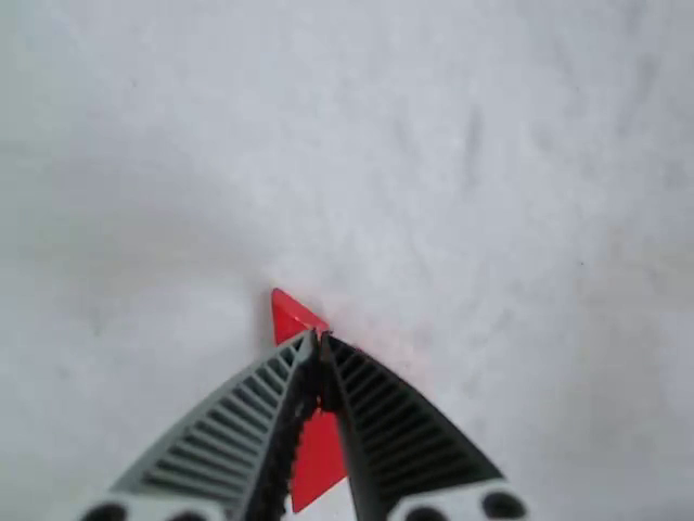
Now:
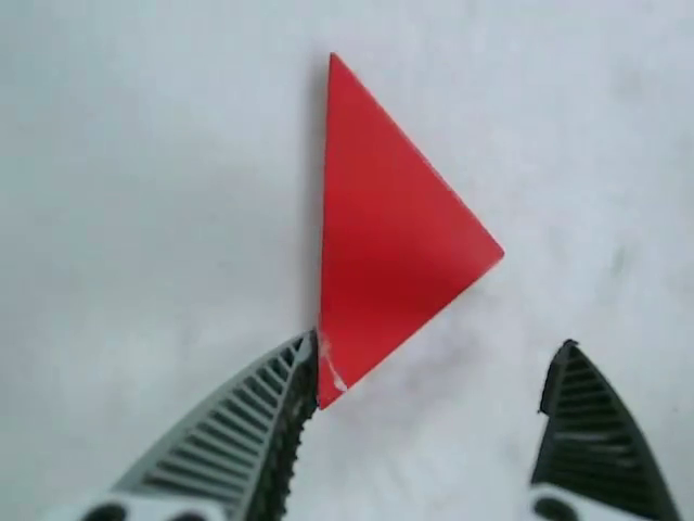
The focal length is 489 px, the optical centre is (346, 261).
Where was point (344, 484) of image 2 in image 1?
hidden
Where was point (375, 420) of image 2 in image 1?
hidden
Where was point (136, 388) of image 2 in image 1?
[98, 358]
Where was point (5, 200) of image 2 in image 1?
out of view
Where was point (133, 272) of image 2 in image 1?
[50, 265]
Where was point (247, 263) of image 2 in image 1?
[141, 231]
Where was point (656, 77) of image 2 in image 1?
out of view
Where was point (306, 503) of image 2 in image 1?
hidden
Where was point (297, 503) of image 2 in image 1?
hidden
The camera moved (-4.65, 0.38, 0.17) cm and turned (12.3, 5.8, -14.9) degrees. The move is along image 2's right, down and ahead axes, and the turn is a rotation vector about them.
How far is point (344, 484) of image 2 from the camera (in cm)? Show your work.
Match in image 1: hidden, so can't triangulate
Depth by eye ~ 15.2 cm
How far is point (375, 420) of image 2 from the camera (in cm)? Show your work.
Match in image 1: hidden, so can't triangulate
Depth by eye ~ 14.6 cm
